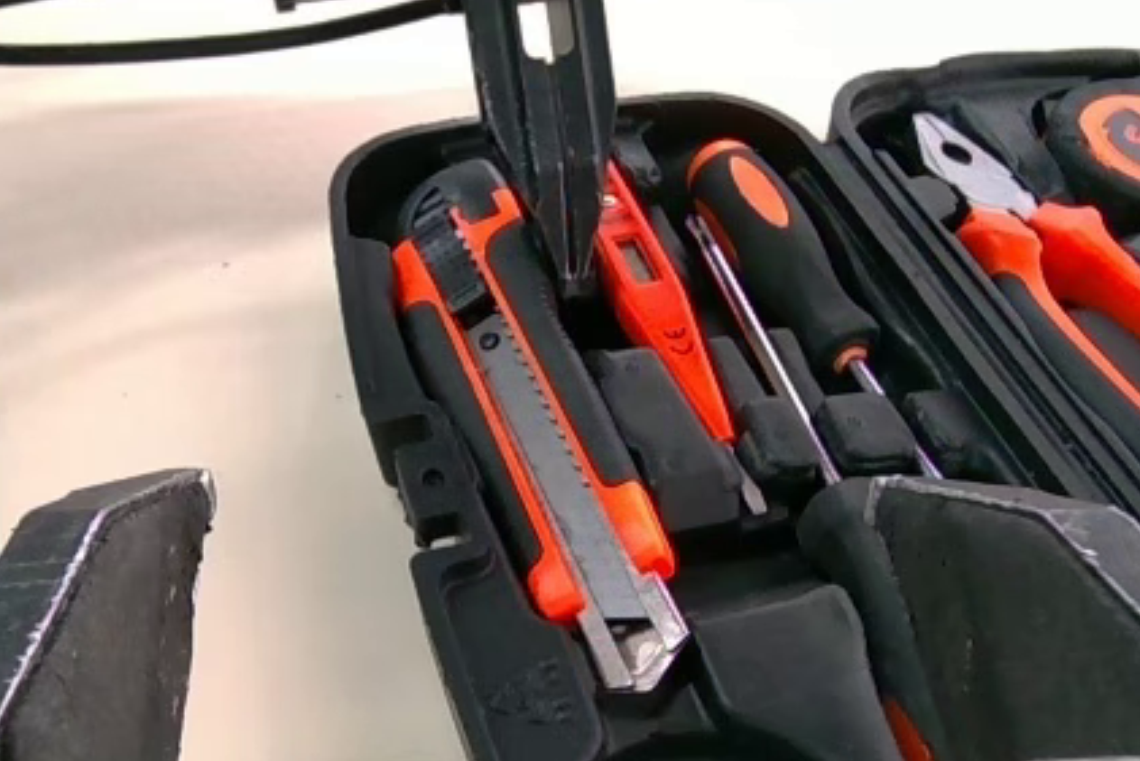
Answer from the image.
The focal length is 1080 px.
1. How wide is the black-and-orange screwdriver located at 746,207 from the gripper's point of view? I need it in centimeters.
It's about 2.1 cm across.
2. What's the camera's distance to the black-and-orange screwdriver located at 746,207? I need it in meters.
Roughly 0.276 m from the viewpoint.
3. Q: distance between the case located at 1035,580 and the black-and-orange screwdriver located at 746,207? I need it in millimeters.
Approximately 217 mm.
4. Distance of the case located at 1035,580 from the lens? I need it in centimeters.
I'd estimate 7.5 cm.
